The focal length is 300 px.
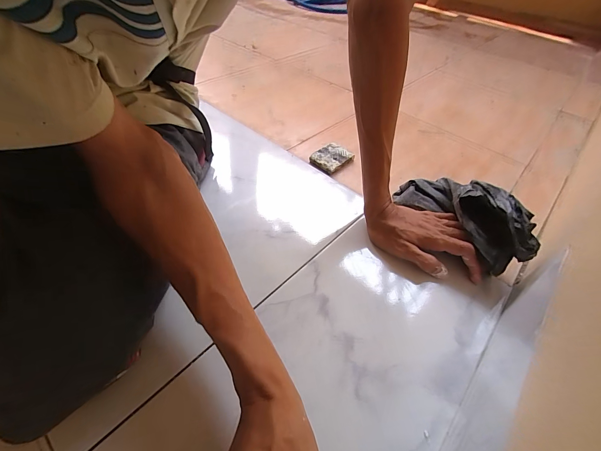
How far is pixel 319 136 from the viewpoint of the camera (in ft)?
2.235

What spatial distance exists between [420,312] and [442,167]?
1.267ft

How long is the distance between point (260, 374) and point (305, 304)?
16.1cm

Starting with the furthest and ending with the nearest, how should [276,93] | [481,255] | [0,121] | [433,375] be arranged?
[276,93] > [481,255] > [433,375] > [0,121]

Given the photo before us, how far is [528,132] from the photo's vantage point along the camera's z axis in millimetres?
800

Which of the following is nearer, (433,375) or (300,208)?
(433,375)

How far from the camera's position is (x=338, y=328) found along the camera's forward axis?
36.0cm

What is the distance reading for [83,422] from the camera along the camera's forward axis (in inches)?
10.91

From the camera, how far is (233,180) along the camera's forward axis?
0.645 metres

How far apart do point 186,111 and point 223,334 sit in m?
0.394

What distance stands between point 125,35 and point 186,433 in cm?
36.2

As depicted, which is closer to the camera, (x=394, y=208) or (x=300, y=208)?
(x=394, y=208)

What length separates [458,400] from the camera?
0.317m

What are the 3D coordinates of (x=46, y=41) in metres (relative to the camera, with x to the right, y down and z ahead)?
(-0.173, -0.125, 0.201)

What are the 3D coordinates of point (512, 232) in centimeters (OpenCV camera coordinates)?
(27.7, 0.9, 38.5)

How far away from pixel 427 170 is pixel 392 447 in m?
0.521

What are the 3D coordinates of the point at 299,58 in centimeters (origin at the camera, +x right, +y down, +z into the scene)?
(-0.3, -57.2, 101.1)

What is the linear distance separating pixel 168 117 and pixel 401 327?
1.481 feet

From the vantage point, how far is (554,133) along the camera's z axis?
81.1 centimetres

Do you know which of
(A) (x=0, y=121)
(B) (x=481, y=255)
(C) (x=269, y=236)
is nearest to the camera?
(A) (x=0, y=121)

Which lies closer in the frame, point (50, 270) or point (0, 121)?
point (0, 121)

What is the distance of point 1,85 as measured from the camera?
0.201 m

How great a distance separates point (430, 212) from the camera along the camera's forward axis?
478 millimetres
